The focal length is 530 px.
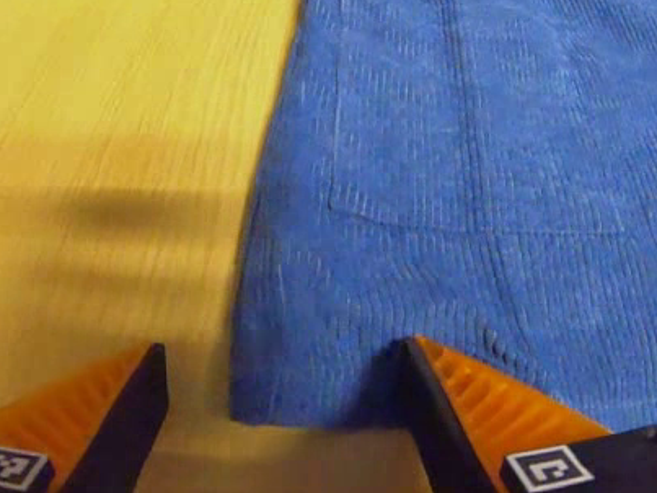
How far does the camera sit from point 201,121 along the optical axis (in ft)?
0.700

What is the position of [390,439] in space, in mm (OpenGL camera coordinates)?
(20, -69, -152)

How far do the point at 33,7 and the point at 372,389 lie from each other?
318 millimetres

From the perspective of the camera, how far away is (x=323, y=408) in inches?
6.12

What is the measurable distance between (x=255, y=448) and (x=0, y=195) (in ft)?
0.517

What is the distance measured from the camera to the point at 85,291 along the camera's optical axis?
0.174 m

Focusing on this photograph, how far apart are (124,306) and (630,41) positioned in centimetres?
29.4

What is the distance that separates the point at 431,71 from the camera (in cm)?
22.7

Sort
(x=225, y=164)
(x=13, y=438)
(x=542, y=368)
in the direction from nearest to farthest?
(x=13, y=438), (x=542, y=368), (x=225, y=164)

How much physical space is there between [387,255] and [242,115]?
0.095 metres

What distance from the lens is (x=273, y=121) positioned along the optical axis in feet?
0.689

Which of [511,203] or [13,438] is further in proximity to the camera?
[511,203]

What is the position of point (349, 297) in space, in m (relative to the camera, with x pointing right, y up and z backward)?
(0.007, -0.020, -0.172)

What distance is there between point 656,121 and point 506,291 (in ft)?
0.430

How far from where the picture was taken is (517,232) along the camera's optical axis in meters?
0.184

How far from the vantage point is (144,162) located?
20.2 cm

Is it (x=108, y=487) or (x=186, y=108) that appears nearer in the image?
(x=108, y=487)

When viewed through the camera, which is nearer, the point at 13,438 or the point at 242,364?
the point at 13,438

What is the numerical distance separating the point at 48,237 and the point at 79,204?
20 mm

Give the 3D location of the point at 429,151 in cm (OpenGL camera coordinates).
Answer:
(4.1, 4.3, -20.4)

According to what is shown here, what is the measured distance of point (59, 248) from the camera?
0.597ft

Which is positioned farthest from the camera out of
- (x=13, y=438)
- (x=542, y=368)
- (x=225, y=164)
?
(x=225, y=164)

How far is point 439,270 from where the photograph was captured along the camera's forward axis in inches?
7.06
